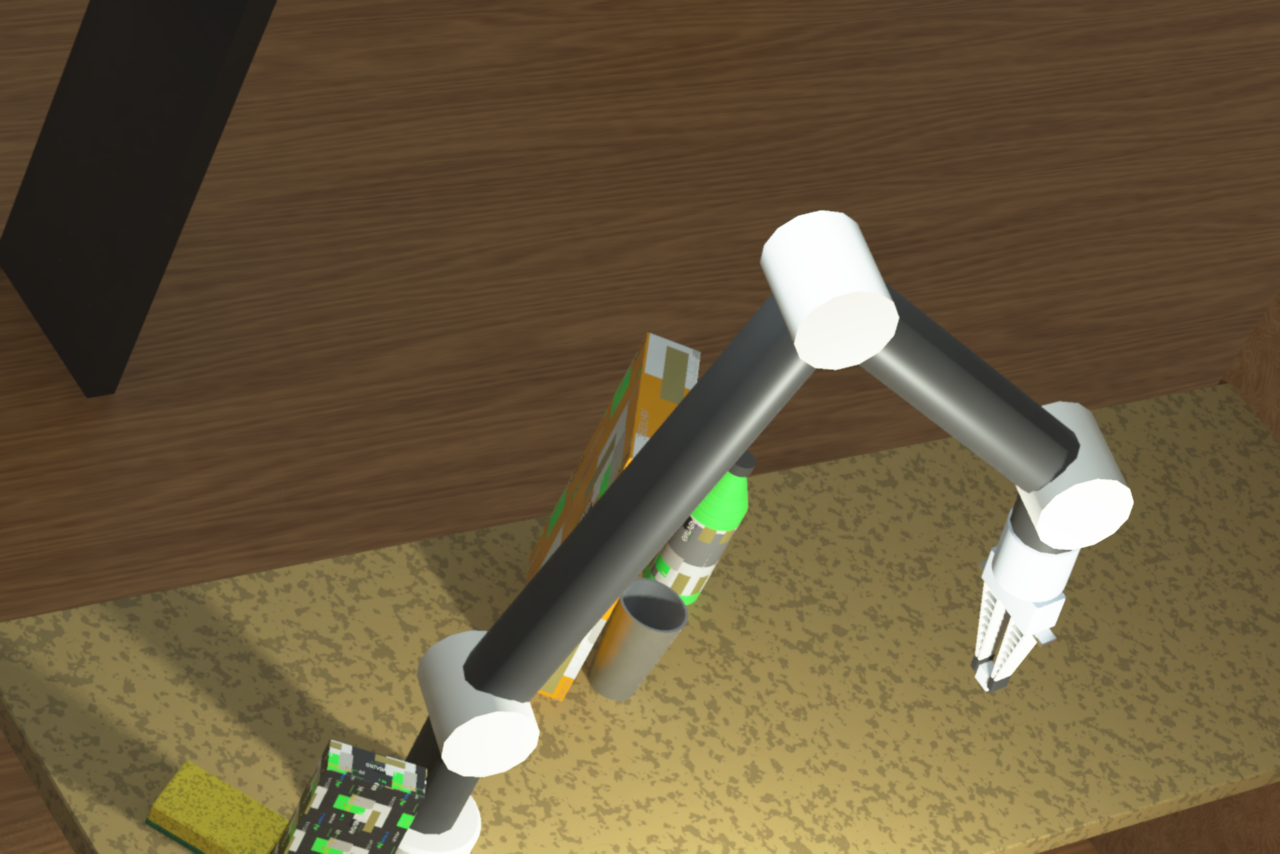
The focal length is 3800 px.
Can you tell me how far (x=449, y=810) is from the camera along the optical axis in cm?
344.7

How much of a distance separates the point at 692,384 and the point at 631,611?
254 mm

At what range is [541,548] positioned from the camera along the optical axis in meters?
3.80

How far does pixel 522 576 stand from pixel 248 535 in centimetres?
91.4

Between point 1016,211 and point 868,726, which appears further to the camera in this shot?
point 1016,211

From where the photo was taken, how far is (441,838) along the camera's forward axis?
3467 mm

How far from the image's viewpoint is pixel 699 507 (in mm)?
3807

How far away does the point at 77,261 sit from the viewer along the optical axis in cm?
469.4

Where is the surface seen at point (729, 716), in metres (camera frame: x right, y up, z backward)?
(0.089, -0.289, -3.792)

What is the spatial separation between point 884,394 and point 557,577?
213.8cm

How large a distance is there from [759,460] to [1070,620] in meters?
1.10

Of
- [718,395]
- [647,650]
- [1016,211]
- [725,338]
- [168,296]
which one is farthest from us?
[1016,211]

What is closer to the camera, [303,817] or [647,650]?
[303,817]

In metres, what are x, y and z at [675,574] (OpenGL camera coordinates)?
(0.036, -0.150, -3.858)

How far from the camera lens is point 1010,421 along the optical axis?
3.25 metres

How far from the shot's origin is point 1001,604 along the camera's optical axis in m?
3.51

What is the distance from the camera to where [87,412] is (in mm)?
4710
